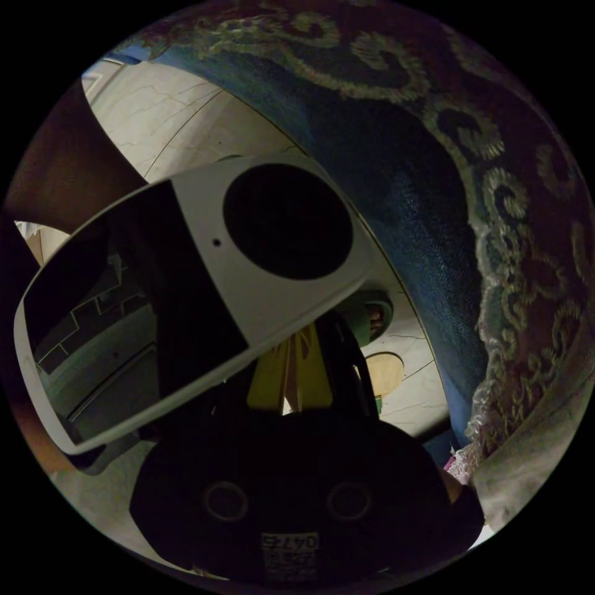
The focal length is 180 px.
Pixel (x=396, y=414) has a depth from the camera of one hundred seven centimetres.
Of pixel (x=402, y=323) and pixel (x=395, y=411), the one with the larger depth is pixel (x=395, y=411).
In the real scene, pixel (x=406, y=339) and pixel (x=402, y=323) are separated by twelve centimetres, point to point.
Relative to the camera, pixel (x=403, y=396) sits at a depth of one hundred two centimetres.
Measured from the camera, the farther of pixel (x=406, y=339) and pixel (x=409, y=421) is pixel (x=409, y=421).
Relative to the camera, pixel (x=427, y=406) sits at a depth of one hundred five centimetres.
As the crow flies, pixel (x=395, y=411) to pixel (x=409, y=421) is twenty-six centimetres.
